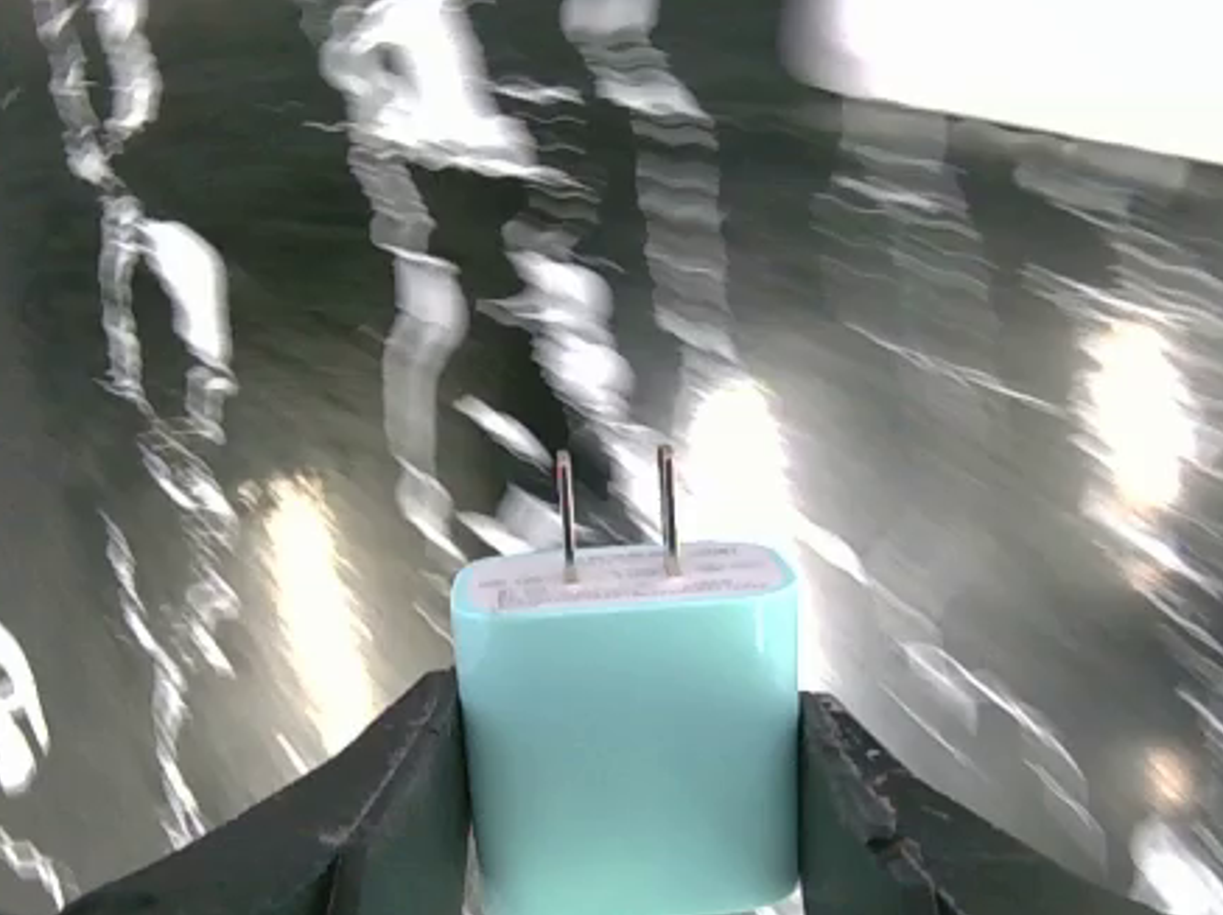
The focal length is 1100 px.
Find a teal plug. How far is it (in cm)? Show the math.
Location: (631, 686)
Edge pixels: (463, 698), (795, 679)
Apparent size = sqrt((795 - 463)^2 + (698 - 679)^2) = 333 px
Real size: about 3.9 cm
Distance from the camera = focal length * real size / apparent size = 1100 * 3.9 / 333 = 12.9 cm
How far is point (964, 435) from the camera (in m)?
0.22
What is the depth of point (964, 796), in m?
0.24
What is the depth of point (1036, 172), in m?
0.21
